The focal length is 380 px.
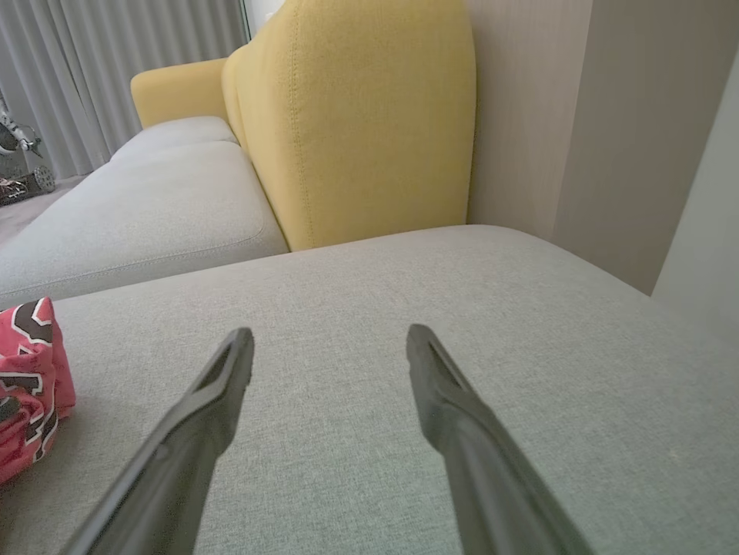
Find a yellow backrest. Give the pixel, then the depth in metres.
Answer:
(355,116), 0.549 metres

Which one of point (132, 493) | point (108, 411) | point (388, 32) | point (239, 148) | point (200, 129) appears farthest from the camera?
point (200, 129)

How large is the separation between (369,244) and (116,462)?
357 millimetres

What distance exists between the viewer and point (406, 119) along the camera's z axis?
1.883 ft

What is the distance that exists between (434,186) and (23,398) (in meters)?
0.584

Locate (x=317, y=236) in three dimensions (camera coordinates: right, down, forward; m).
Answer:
(-0.086, -0.067, 0.625)

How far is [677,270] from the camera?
61.9 centimetres

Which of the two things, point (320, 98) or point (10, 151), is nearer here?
point (320, 98)

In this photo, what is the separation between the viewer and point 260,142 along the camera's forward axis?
2.690 ft

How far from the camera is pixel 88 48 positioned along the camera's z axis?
283.7cm

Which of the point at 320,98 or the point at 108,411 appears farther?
the point at 320,98

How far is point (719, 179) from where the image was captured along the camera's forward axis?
549mm

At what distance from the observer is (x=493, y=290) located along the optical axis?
364mm

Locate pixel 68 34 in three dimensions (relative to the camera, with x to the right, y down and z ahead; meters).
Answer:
(-2.329, -1.904, 2.754)

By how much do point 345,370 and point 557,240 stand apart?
0.426 meters

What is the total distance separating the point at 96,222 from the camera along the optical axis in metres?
0.671

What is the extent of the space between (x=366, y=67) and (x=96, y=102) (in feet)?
11.636

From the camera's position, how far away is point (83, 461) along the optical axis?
205mm
